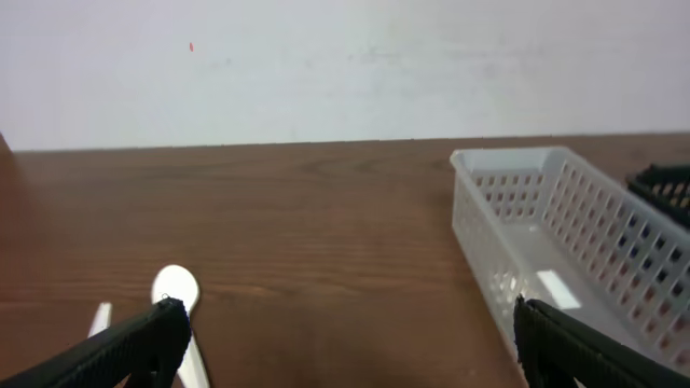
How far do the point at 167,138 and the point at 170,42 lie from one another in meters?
0.16

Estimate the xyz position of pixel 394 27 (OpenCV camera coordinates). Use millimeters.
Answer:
(69, -251, 523)

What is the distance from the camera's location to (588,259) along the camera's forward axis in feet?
1.07

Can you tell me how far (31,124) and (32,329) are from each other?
1.542 ft

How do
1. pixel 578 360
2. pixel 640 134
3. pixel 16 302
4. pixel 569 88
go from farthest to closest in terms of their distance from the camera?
pixel 640 134 → pixel 569 88 → pixel 16 302 → pixel 578 360

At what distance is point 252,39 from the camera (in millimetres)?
531

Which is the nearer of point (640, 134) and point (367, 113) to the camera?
point (367, 113)

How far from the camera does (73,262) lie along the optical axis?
1.195 ft

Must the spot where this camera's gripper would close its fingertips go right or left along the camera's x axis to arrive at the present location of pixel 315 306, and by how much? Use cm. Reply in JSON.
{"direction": "left", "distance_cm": 2.8}

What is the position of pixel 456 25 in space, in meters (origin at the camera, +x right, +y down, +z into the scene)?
(0.163, -0.254, 0.522)

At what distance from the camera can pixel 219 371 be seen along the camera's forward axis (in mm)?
259

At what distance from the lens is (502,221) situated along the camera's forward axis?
1.319 feet

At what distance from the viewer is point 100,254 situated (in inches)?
14.71

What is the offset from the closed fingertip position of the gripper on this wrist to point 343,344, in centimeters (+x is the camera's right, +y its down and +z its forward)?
(-0.2, 8.5, 18.3)

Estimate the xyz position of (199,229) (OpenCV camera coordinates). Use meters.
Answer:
(-0.174, 0.040, 0.411)

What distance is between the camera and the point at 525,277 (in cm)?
23.4

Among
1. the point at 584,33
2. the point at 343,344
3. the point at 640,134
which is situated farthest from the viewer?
the point at 640,134

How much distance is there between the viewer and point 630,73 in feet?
1.88

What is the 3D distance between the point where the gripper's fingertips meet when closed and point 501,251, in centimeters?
21.1

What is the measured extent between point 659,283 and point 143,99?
693 millimetres

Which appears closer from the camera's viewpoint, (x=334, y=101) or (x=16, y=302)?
(x=16, y=302)

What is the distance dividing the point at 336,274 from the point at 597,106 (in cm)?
56.3

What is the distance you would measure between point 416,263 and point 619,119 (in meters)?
0.53

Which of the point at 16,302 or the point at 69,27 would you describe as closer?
the point at 16,302

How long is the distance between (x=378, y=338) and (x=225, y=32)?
1.589 ft

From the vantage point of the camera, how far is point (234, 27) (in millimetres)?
523

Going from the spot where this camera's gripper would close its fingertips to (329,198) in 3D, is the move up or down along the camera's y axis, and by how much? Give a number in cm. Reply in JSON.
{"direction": "up", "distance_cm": 2.8}
